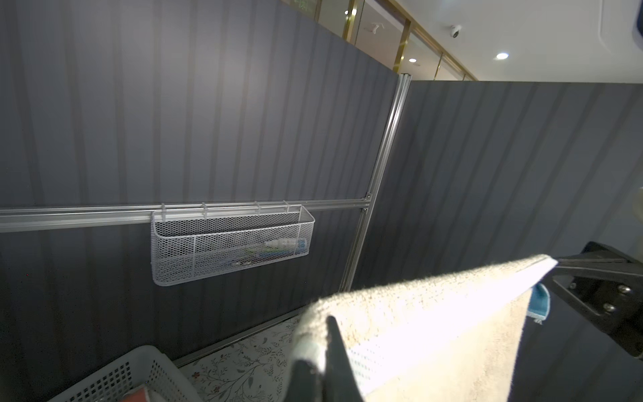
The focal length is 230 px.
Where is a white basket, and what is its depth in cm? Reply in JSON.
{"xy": [219, 243], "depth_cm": 51.6}
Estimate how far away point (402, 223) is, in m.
0.896
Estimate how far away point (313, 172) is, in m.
0.764
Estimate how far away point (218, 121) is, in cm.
52.9
